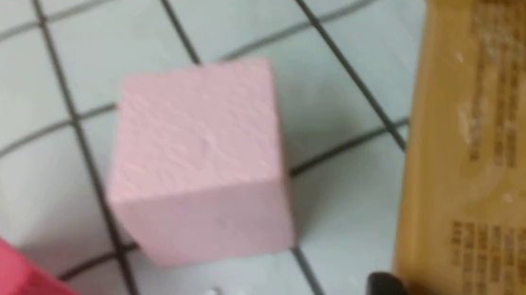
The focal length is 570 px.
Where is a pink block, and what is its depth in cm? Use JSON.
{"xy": [199, 191], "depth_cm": 11.8}
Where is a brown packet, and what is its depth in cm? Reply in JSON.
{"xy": [501, 242], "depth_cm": 12.8}
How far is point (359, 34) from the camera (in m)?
0.185
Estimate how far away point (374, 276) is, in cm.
11.5
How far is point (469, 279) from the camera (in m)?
0.125
